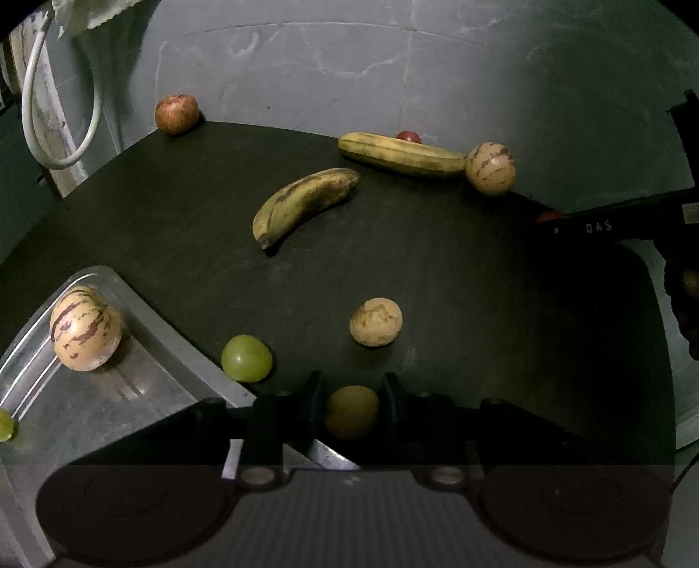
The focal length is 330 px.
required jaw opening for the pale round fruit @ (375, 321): 29 millimetres.
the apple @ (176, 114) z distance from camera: 330 millimetres.
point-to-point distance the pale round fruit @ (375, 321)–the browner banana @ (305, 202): 118 millimetres.
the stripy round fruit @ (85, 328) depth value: 135 millimetres.
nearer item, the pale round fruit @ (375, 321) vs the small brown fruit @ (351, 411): The small brown fruit.
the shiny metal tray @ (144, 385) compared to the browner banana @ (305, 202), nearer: The shiny metal tray.
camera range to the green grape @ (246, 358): 157 millimetres.
